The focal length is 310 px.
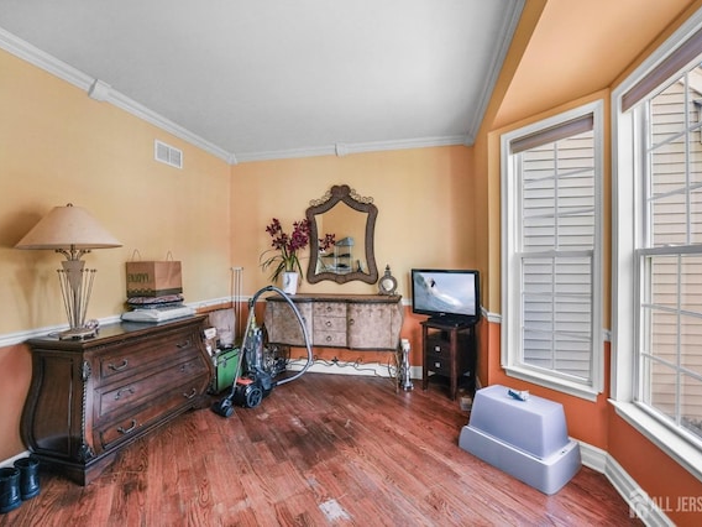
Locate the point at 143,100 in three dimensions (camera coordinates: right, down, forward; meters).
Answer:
(-1.78, -1.41, 2.78)

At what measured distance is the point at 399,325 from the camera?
3.24m

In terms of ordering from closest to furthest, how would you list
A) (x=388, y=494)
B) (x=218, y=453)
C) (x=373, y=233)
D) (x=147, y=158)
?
(x=388, y=494) < (x=218, y=453) < (x=147, y=158) < (x=373, y=233)

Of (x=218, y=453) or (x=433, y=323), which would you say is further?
(x=433, y=323)

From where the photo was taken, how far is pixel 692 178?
4.59ft

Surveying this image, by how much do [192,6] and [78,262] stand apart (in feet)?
5.54

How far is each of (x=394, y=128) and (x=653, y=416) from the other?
299cm

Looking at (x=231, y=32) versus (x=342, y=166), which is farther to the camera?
(x=342, y=166)

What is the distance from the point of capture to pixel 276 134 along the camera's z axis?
136 inches

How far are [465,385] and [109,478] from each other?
9.51ft

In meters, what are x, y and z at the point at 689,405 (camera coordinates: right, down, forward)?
(1.65, 0.69, 1.44)

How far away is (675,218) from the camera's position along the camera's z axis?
5.24ft

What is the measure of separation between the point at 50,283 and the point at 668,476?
12.2 ft

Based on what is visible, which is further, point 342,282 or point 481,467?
point 342,282

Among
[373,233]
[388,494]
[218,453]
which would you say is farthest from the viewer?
[373,233]

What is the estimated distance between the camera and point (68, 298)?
89.0 inches

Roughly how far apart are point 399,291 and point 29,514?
123 inches

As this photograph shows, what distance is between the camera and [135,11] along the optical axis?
1796 millimetres

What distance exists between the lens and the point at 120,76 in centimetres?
243

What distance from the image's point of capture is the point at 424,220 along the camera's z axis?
11.6 feet

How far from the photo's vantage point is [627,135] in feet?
5.69

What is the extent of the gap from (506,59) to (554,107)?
0.54 metres

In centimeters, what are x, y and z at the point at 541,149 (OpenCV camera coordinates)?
(149, -89, 234)
